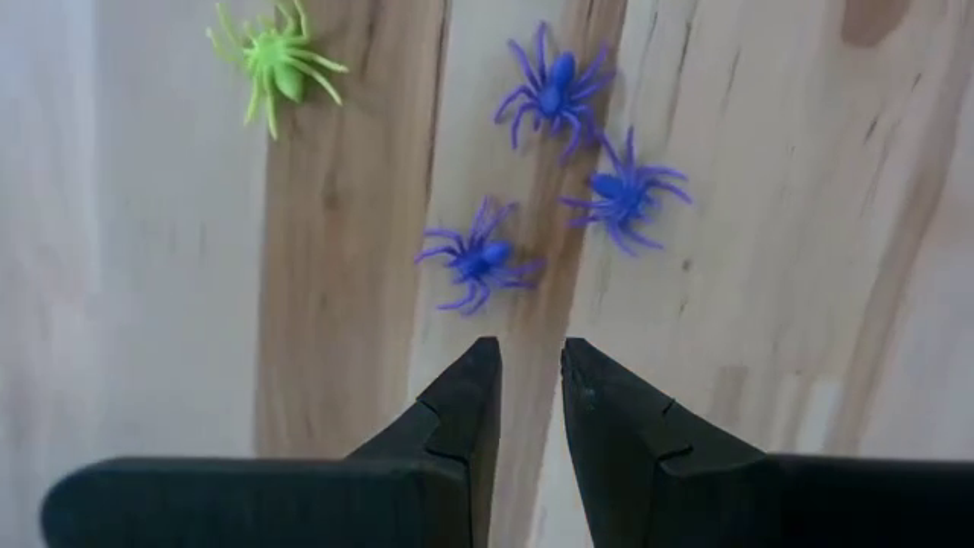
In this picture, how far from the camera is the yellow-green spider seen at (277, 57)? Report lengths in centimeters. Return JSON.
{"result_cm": 12.3}
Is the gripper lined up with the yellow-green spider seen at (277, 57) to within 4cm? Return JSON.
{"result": false}
